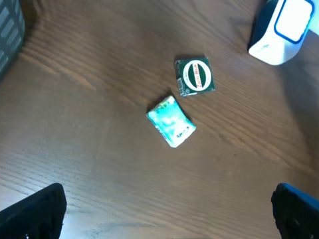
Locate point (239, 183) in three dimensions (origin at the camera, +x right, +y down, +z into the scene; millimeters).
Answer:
(161, 128, 427)

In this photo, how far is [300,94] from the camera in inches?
19.60

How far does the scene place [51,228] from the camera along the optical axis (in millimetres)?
86

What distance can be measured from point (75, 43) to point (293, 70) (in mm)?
477

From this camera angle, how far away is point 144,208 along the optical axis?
36.7 centimetres

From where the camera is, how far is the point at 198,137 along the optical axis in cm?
40.9

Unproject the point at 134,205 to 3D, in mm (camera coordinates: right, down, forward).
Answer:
(-41, 145, 363)

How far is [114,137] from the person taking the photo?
363mm

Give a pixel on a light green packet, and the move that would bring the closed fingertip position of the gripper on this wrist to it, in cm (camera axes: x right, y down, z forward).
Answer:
(171,121), offset (1.8, -3.1, 26.5)

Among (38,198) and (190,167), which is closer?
(38,198)

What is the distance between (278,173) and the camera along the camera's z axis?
1.501 ft

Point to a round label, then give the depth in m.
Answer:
(193, 77), 0.388 m

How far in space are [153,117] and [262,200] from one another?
293 millimetres

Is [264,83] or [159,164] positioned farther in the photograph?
[264,83]

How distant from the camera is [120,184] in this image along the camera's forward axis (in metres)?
0.36

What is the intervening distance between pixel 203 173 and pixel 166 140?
0.314ft

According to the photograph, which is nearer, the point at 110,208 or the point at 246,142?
the point at 110,208

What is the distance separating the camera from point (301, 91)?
1.641 ft

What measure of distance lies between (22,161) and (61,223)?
27.7 centimetres
